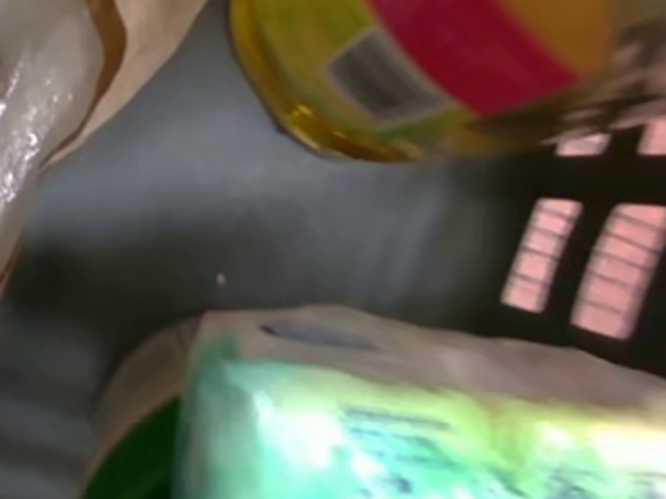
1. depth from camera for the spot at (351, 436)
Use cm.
5.7 cm
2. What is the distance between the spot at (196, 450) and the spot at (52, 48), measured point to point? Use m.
0.098 m
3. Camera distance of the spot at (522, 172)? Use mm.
174 mm
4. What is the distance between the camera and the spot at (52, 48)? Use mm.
124 mm
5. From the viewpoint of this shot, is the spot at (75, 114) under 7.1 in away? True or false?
True
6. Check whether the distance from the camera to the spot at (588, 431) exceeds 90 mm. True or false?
False
